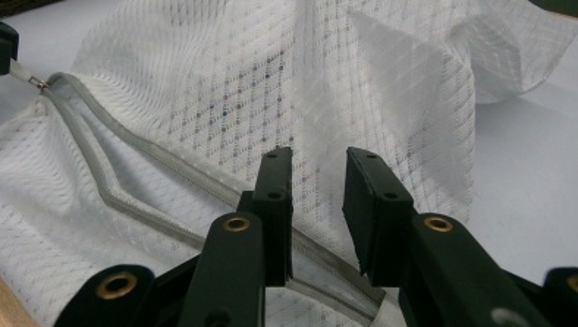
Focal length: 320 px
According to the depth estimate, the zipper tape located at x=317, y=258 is 11.6 centimetres from the camera.
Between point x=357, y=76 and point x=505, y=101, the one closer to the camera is point x=357, y=76.
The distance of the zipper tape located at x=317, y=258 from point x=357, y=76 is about 8.6 centimetres.
